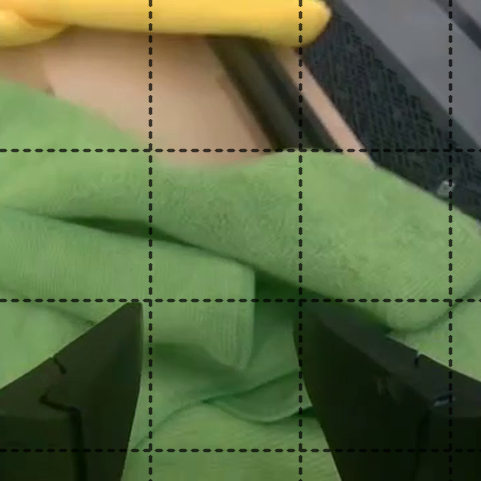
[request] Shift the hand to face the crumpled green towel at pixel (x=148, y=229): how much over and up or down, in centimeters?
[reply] 2.2 cm to the left and 0.4 cm up.
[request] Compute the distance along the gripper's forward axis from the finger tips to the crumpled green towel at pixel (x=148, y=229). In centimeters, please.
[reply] 5.6 cm.
